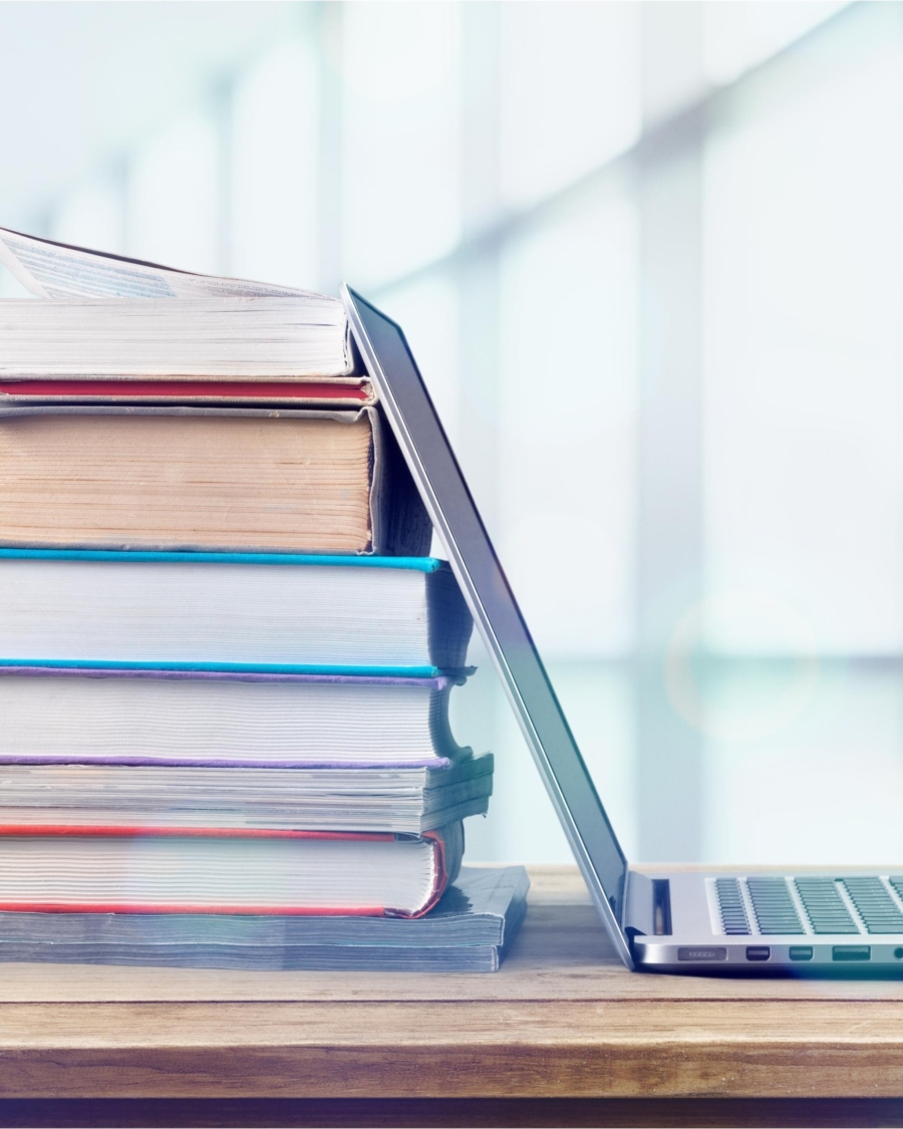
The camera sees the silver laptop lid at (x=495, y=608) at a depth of 47.7 cm.
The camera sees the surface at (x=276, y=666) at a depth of 47.9 cm.
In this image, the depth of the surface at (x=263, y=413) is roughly 49.1 cm.
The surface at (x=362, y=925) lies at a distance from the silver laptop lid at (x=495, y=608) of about 10.4 cm.
